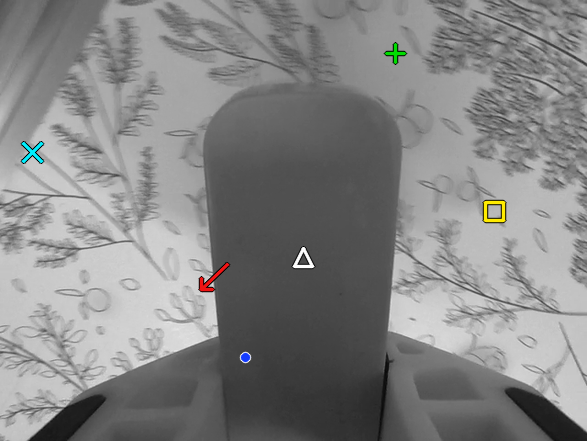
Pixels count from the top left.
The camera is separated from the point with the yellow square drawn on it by 12 cm.
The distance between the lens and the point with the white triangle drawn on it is 6 cm.
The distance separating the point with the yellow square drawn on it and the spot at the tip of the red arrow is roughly 11 cm.
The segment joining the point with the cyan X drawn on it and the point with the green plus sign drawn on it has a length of 13 cm.
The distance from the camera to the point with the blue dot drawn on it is 7 cm.
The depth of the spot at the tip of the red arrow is 13 cm.
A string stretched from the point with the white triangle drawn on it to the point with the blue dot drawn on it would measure 2 cm.
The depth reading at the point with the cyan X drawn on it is 12 cm.
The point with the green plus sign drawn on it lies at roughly 12 cm from the camera.
